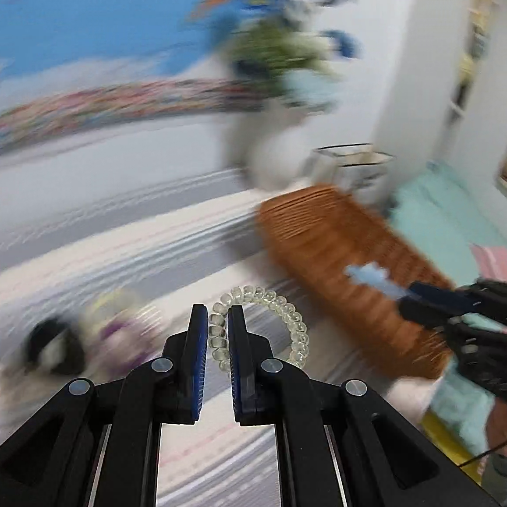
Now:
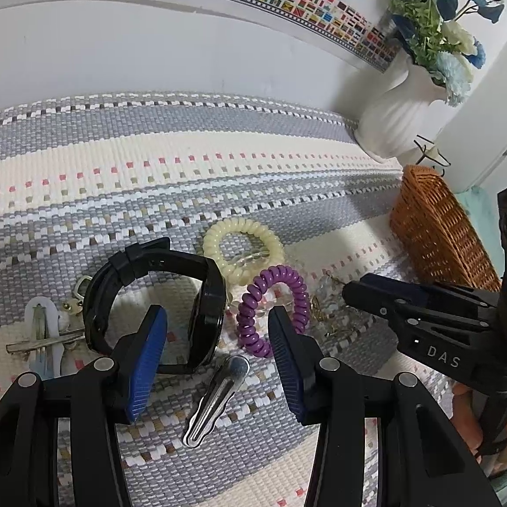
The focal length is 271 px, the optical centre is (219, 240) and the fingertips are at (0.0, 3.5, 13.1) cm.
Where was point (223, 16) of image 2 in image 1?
[87, 145]
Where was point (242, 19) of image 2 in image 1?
[102, 140]
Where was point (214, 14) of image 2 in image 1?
[80, 147]
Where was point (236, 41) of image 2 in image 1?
[106, 157]
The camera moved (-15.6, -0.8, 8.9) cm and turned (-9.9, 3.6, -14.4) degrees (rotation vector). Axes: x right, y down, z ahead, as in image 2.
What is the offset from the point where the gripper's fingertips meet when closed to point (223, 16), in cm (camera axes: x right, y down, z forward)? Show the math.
Match in image 1: (87, 145)
Lens distortion: too large to triangulate
Estimated depth ≈ 19.4 cm
Right of the camera ≈ 0.4 cm
Down from the camera ≈ -21.6 cm
Offset = (right, down, depth) - fingertips = (0.4, -21.6, 19.4) - (0.0, 3.5, 13.1) = (0.4, -25.1, 6.3) cm
Would closing now pinch that exact spot? no
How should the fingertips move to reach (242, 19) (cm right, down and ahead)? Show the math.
Match in image 1: (102, 140)
Lens distortion: too large to triangulate
Estimated depth ≈ 20.3 cm
Right of the camera ≈ 2.2 cm
Down from the camera ≈ -22.1 cm
Offset = (right, down, depth) - fingertips = (2.2, -22.1, 20.3) - (0.0, 3.5, 13.1) = (2.2, -25.6, 7.2) cm
Would closing now pinch that exact spot? no
